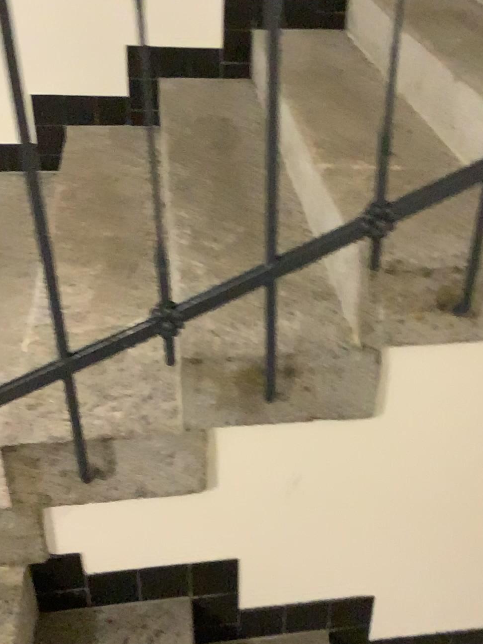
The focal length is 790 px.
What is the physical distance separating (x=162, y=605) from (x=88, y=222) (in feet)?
3.10

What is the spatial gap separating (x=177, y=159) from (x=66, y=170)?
1.44 ft

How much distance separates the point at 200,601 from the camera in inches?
64.7

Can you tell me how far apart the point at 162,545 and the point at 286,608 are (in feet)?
1.12

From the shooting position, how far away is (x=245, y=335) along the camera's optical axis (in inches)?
52.6

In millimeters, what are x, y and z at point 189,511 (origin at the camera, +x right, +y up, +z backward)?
(-98, -358, -1505)

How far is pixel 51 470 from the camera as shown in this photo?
4.49 feet

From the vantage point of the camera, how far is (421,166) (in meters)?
1.57

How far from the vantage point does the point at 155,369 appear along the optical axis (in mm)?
1483

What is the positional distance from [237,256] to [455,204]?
46 centimetres

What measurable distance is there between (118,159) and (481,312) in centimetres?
142

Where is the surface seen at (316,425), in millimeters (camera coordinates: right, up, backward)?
(135, -185, -1417)

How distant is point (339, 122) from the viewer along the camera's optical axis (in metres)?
1.82

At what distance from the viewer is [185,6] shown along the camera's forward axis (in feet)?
8.06

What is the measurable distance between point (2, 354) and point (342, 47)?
4.29 ft

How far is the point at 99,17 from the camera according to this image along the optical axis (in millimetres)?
2441

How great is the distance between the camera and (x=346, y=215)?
5.01 feet

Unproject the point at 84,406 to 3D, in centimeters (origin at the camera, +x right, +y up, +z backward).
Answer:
(-28, -15, -141)
